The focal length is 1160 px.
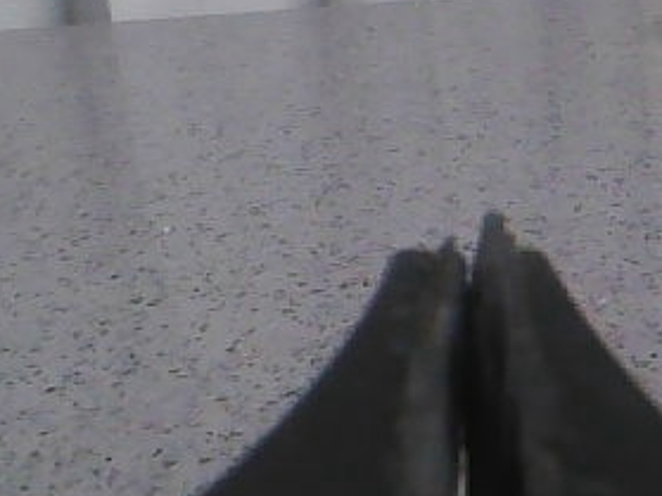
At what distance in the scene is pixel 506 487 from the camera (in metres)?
0.088

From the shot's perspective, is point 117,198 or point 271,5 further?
point 271,5

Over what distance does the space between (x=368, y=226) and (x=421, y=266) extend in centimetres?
29.4

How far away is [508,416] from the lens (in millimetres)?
91

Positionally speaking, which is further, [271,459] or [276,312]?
[276,312]

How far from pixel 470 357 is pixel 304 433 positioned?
2.9cm

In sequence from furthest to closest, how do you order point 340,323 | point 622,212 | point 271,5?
point 271,5 → point 622,212 → point 340,323

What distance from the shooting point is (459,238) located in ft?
1.287

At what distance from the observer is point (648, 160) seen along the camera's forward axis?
434 mm

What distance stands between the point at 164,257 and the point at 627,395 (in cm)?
32.9

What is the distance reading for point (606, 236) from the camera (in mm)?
380

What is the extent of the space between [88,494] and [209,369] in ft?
0.179

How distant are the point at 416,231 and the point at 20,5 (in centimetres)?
40.6

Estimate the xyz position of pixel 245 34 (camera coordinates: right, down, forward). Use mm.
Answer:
(-50, -123, 676)

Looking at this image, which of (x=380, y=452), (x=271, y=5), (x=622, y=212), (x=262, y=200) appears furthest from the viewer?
(x=271, y=5)

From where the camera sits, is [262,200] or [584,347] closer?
[584,347]

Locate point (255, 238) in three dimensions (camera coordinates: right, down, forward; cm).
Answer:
(-2.6, -0.4, 41.3)

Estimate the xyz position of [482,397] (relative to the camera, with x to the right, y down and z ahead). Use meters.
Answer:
(0.013, 0.013, 0.104)

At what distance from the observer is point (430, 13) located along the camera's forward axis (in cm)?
68.1

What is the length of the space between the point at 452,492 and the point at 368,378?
14 mm

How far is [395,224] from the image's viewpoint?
0.409 metres

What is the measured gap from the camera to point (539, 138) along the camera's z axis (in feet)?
1.536

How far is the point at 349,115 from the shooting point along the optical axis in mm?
523
